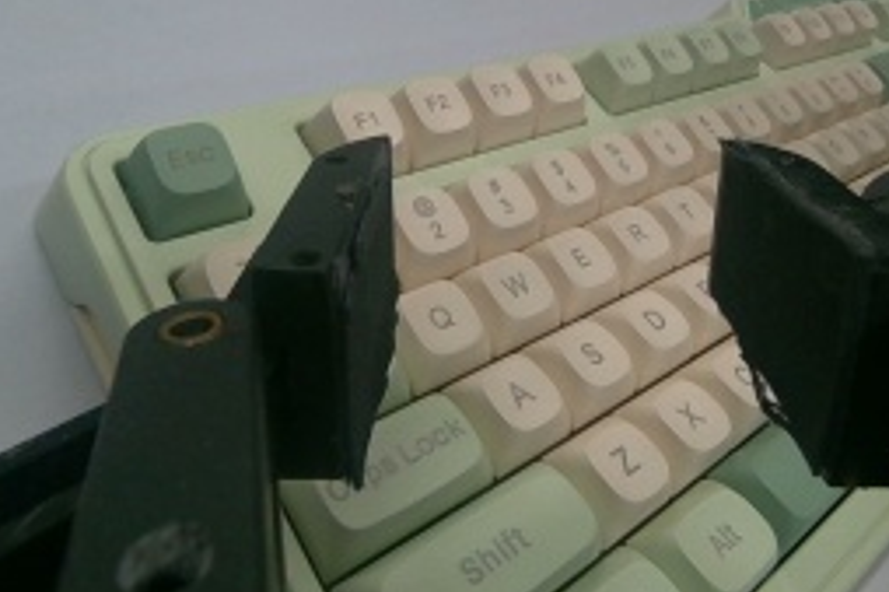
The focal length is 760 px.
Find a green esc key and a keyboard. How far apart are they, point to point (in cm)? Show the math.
Green esc key: pixel (176, 173), depth ~ 13.4 cm
Keyboard: pixel (589, 478), depth ~ 12.5 cm
Offset across the image ~ 8.7 cm
Depth offset = 13.4 - 12.5 = 0.9 cm
Total distance = sqrt(offset across the image**2 + depth offset**2) = sqrt(8.7**2 + 0.9**2) = 8.7 cm
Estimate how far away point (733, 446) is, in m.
0.14
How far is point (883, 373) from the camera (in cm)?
7.4
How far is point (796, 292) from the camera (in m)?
0.08
